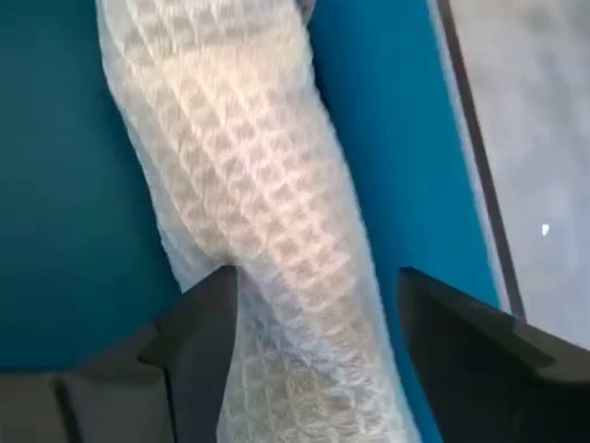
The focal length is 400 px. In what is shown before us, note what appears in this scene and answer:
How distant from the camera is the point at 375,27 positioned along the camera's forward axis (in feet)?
0.428

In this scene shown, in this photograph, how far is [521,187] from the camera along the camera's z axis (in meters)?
1.373

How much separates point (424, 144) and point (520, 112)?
1.539 metres

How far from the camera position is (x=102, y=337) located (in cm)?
12.6

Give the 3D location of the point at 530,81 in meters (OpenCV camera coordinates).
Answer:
(0.848, -0.504, 1.482)

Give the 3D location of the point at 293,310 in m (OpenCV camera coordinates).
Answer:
(-0.001, 0.024, 0.109)

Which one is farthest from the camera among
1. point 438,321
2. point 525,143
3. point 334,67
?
point 525,143

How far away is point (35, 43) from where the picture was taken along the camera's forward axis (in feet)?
0.415

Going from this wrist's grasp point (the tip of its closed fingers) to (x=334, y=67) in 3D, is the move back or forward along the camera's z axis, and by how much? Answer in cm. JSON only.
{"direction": "forward", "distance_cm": 3.9}

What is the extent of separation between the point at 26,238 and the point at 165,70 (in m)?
0.069

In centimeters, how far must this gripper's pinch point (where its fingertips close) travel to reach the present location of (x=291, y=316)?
0.9

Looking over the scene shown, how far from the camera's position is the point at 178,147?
0.356 feet

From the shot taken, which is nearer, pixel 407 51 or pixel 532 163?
pixel 407 51

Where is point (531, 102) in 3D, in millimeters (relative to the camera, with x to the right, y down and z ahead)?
(843, -424, 1466)

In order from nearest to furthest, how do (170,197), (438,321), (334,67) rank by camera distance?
1. (438,321)
2. (170,197)
3. (334,67)

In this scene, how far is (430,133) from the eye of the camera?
122 mm

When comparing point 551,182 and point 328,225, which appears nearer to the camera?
point 328,225

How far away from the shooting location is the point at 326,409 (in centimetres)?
11.1

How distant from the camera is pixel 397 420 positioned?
118mm

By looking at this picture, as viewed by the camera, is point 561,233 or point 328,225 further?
point 561,233

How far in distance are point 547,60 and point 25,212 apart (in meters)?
1.873

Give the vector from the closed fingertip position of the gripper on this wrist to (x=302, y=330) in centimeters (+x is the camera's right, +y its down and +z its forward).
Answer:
(-0.2, 1.1, 0.0)

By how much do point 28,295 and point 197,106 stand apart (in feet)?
0.260

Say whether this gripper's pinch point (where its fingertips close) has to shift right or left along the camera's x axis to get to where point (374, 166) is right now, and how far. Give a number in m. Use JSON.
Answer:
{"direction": "right", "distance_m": 0.024}

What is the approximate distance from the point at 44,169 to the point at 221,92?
0.065 meters

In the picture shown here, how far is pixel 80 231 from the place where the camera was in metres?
0.129

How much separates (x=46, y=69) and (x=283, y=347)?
118 millimetres
